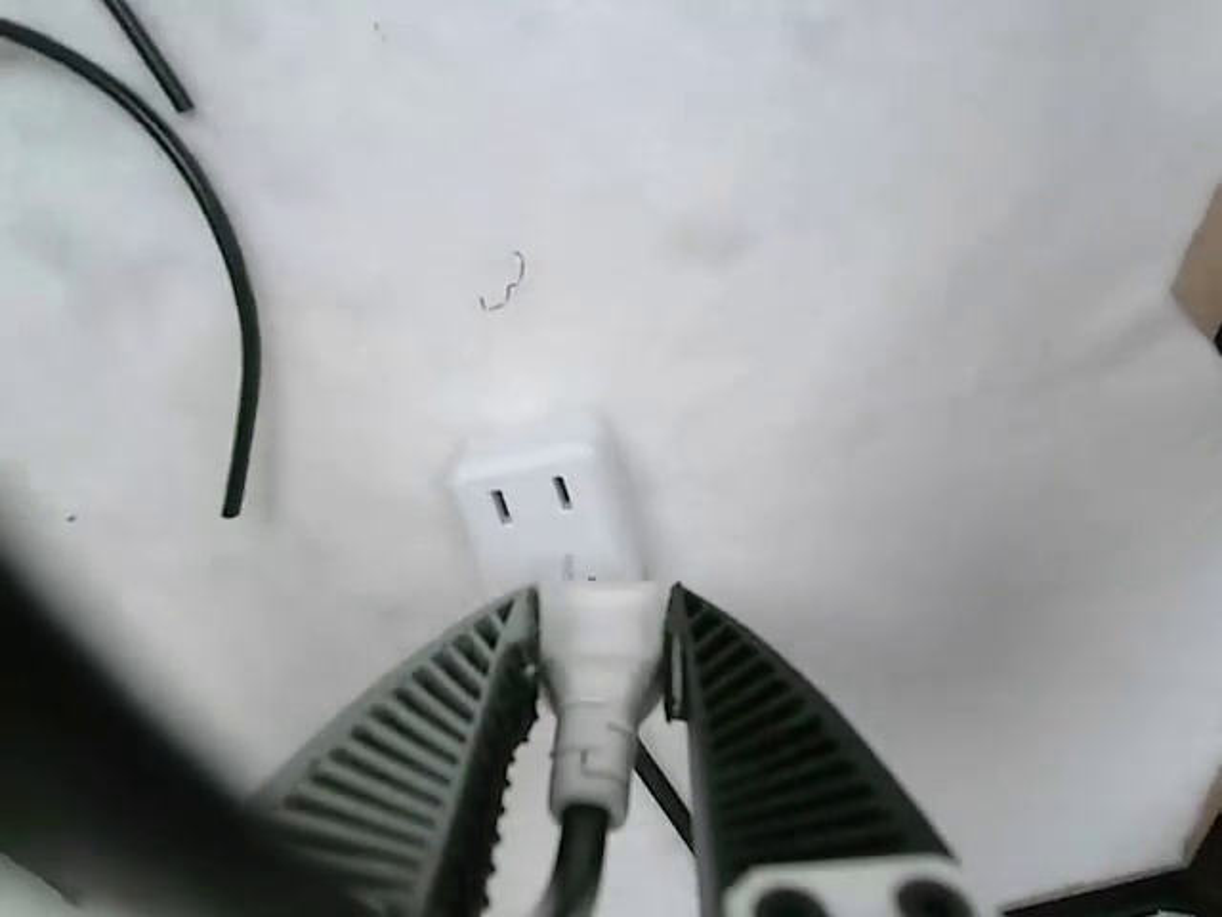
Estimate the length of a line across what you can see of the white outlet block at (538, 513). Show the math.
Real size ≈ 3.2 cm
Endpoints: (469, 530), (625, 494)
Apparent size = √((625 − 469)² + (530 − 494)²) = 160 px
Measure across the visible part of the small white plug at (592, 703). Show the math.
Real size ≈ 1.5 cm
Endpoints: (552, 703), (653, 703)
Apparent size = 653 − 552 = 101 px
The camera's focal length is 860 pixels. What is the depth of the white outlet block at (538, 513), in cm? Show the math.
Depth = focal length × real size / apparent size = 860 × 3.2 / 160 = 17.2 cm
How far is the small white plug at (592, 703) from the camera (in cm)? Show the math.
Depth = focal length × real size / apparent size = 860 × 1.5 / 101 = 12.8 cm
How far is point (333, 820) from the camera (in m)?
0.086
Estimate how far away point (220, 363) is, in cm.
16.7
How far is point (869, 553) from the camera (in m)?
0.186
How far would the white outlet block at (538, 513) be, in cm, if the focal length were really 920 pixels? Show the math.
Depth = focal length × real size / apparent size = 920 × 3.2 / 160 = 18.4 cm
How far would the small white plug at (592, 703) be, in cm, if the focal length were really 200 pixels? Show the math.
Depth = focal length × real size / apparent size = 200 × 1.5 / 101 = 3.0 cm
